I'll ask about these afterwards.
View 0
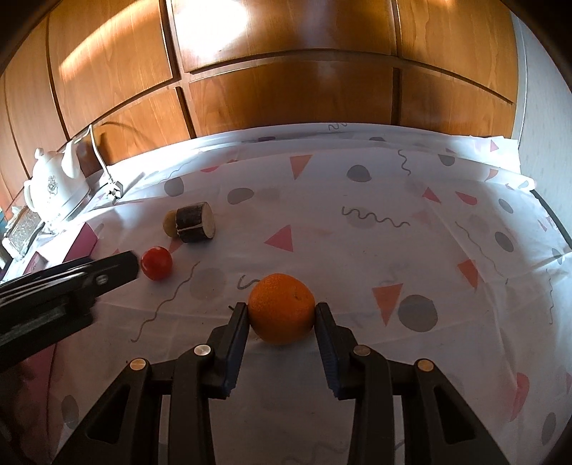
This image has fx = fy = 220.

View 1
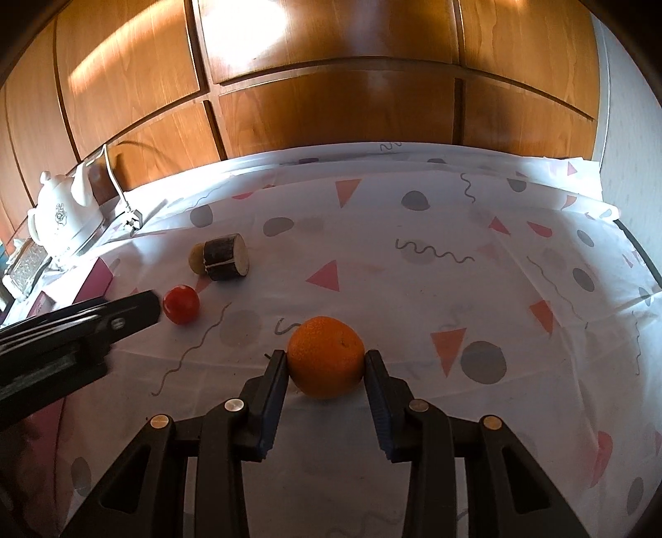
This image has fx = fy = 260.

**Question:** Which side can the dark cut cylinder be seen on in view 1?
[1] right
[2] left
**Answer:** [2] left

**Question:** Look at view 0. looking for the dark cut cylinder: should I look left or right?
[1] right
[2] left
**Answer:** [2] left

